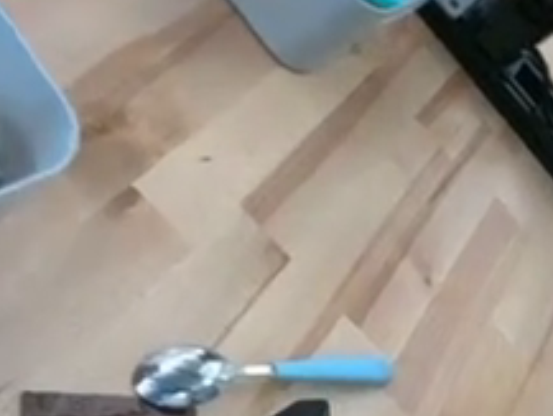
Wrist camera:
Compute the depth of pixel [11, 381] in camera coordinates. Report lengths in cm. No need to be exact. 37
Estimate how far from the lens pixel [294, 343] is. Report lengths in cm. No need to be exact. 46
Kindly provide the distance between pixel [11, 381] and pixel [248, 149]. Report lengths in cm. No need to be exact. 20
